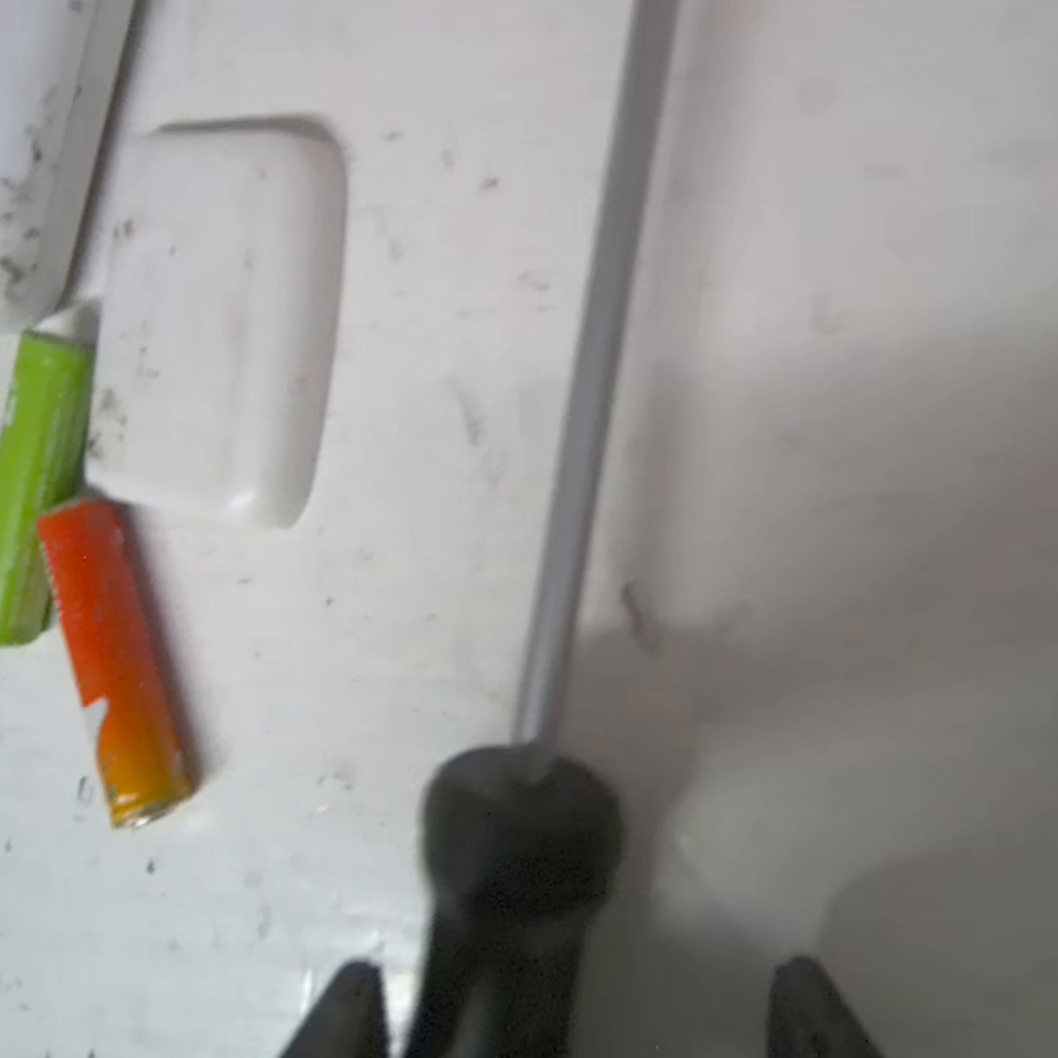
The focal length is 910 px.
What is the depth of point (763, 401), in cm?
10.1
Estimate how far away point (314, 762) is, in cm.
12.2
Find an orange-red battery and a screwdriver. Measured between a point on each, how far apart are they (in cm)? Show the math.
Orange-red battery: pixel (113, 654), depth ≈ 12.7 cm
Screwdriver: pixel (604, 248), depth ≈ 10.7 cm
Offset across the image ≈ 8.3 cm
Depth offset = 12.7 − 10.7 = 2.0 cm
Straight-line distance = √(offset across the image² + depth offset²) = √(8.3² + 2.0²) = 8.5 cm
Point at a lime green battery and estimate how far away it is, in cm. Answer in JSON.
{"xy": [25, 488], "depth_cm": 13.2}
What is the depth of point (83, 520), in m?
0.129
